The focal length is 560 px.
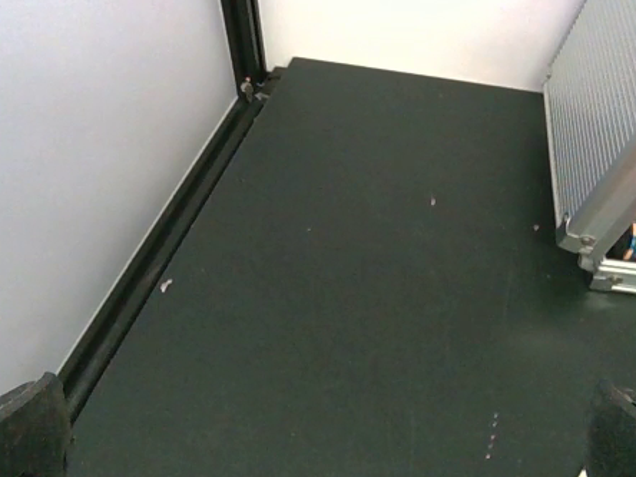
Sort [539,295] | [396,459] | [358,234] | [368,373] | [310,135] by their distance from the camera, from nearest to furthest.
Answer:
[396,459], [368,373], [539,295], [358,234], [310,135]

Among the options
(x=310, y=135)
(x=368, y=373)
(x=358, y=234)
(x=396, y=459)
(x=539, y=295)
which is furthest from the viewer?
(x=310, y=135)

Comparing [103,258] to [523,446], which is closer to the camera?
[523,446]

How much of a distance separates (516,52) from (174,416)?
0.446m

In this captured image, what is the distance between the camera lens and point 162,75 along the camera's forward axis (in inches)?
19.49

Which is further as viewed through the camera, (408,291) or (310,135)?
(310,135)

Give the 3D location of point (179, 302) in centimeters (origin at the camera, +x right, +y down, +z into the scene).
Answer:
(-10.3, 4.8, 42.1)

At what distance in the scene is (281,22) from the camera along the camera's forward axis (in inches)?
23.47

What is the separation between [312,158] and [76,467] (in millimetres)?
308

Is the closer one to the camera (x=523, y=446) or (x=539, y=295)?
(x=523, y=446)

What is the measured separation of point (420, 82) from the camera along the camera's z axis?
0.584 meters

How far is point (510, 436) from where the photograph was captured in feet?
1.137

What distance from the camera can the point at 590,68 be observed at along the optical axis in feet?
1.322

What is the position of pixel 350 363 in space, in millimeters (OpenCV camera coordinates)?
(22, 84, 384)

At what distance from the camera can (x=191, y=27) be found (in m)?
0.525

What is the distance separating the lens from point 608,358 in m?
0.375

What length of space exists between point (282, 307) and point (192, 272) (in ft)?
0.259

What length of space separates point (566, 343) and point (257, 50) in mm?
435

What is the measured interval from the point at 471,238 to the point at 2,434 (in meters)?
0.406

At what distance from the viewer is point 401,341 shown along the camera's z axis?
1.283ft

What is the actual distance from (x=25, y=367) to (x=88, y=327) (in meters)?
0.065

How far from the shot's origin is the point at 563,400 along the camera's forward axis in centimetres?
35.9

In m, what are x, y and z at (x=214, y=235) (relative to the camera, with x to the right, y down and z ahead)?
(-0.084, -0.003, 0.460)
